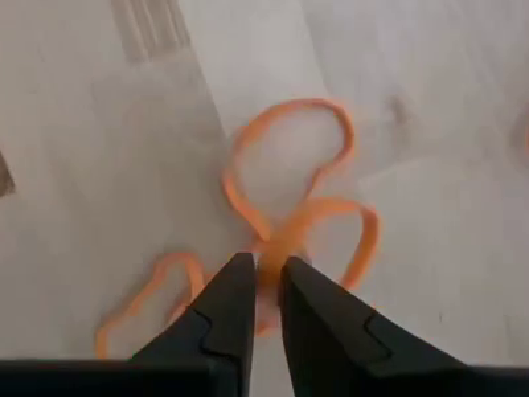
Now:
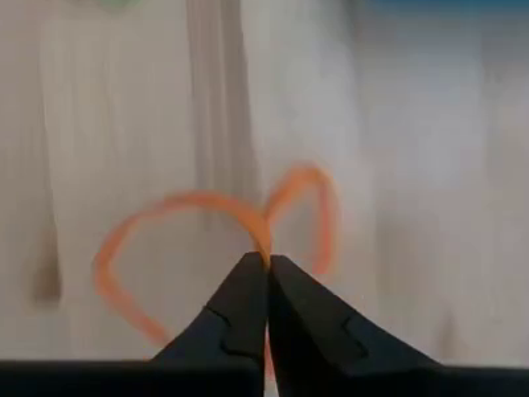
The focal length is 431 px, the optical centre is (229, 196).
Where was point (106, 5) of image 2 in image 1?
out of view
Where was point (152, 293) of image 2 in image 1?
[104, 159]
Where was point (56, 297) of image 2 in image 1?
[7, 192]
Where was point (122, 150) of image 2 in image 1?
[29, 19]
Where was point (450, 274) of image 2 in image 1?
[385, 58]
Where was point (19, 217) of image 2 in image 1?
out of view
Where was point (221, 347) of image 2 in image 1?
on the gripper
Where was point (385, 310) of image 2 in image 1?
[333, 111]
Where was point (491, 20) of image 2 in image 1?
out of view
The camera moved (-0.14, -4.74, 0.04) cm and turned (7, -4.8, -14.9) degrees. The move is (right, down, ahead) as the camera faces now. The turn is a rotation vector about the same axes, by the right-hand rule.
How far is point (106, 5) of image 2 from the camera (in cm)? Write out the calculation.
Same point in image 1: out of view, so can't triangulate
Depth by eye ≈ 18.9 cm
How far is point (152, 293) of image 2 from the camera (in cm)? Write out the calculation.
Same point in image 1: (104, 159)
Lens distortion: small
Corrected for the turn = (104, 159) rotated by (-7, 4.8, 14.9) degrees = (149, 186)
Parallax in y = 186 - 293 = -107 px
Pixels from centre = 186 - 196 = -10 px
Depth = (focal length × move down - pixels from centre × move ahead) / parallax = (431 × (-4.74) - (-10) × 0.04) / (-107) = (-2042.94 - (-0.4)) / (-107) = -2042.54 / (-107) = 19.1 cm
